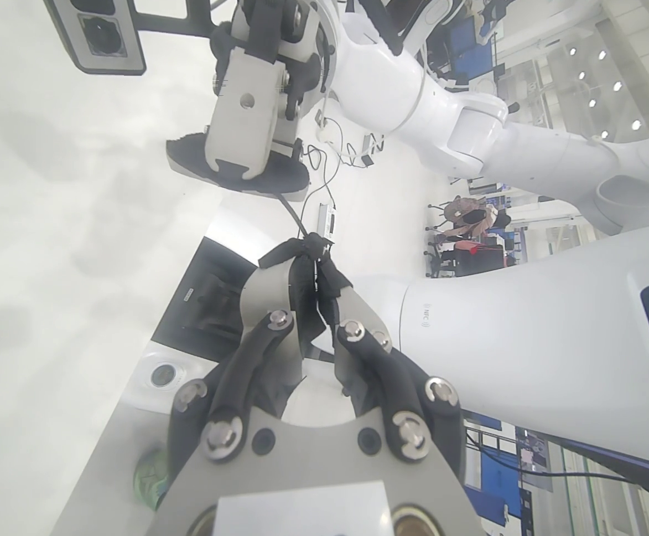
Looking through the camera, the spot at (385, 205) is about 2676 millimetres away.
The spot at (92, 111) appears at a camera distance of 273 millimetres.
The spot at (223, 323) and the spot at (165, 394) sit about 245 millimetres from each other.
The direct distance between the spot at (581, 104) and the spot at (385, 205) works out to 4448 millimetres.
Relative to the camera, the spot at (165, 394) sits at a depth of 589 millimetres.
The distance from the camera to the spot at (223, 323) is 793 millimetres.
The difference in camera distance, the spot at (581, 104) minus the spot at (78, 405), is 3889 millimetres.
